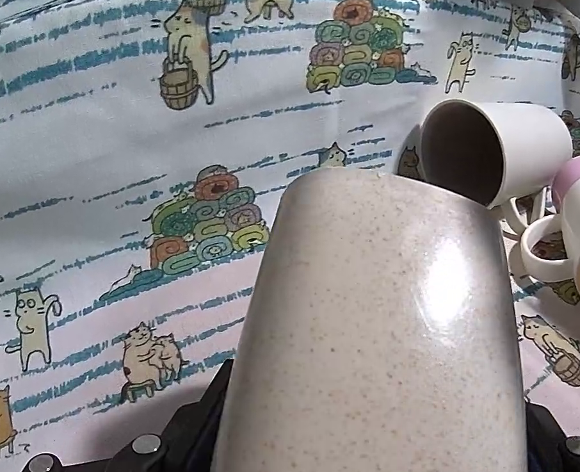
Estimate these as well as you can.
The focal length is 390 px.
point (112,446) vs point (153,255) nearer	point (112,446)
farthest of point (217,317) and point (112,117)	point (217,317)
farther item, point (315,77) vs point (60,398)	point (315,77)
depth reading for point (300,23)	18.2 cm
